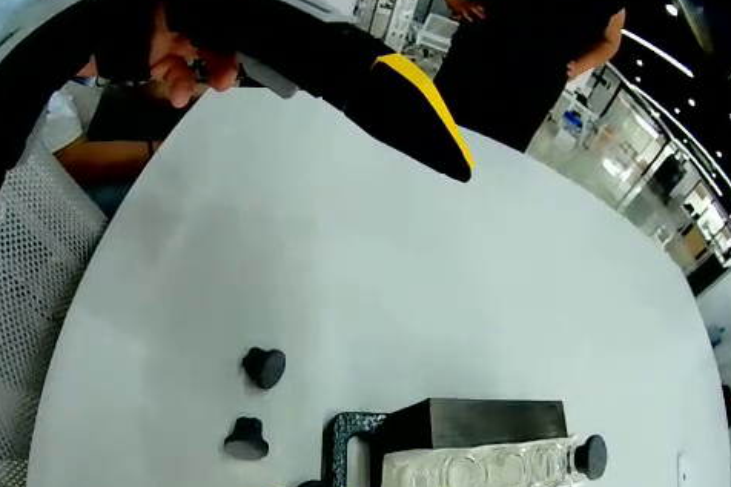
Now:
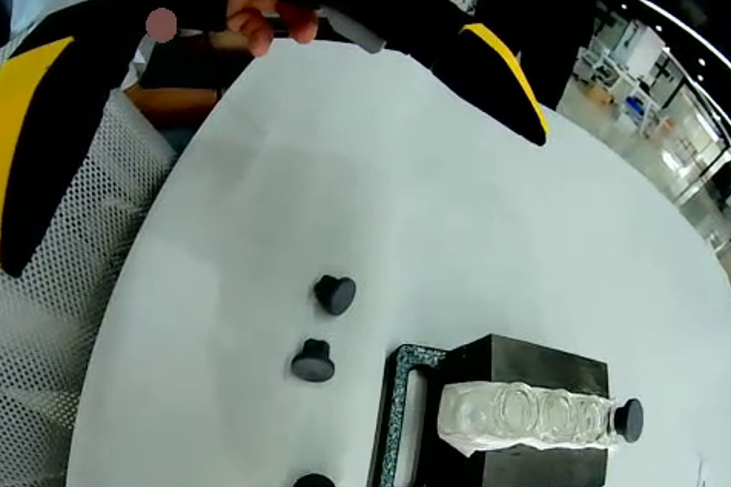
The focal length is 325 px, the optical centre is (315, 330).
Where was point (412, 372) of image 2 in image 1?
[351, 440]
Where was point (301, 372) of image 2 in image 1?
[234, 452]
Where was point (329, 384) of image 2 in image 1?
[265, 461]
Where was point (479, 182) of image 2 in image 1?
[415, 225]
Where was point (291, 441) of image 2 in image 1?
out of view
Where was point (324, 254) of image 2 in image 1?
[253, 320]
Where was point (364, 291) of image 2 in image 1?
[296, 359]
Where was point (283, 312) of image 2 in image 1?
[213, 387]
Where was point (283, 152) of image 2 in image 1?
[210, 214]
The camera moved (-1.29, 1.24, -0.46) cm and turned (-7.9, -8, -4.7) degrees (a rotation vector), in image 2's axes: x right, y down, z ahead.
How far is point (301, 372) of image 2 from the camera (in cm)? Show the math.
Match in image 1: (234, 452)
Lens distortion: too large to triangulate
Estimated depth ≈ 14.3 cm
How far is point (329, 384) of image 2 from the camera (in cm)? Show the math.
Match in image 1: (265, 461)
Lens distortion: too large to triangulate
Estimated depth ≈ 14.8 cm
